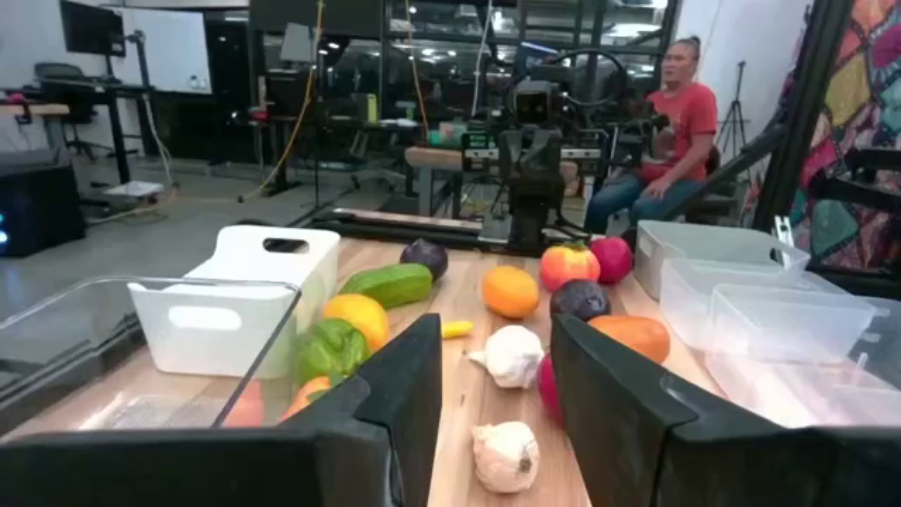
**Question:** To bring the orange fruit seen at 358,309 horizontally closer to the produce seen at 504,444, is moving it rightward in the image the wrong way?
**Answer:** no

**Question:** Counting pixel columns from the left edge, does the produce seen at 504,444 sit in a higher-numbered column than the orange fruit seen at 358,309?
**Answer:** yes

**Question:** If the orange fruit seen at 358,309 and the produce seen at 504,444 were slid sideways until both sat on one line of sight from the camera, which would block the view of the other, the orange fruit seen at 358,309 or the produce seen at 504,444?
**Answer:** the produce

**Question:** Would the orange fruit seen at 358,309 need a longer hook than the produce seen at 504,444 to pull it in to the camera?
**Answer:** yes

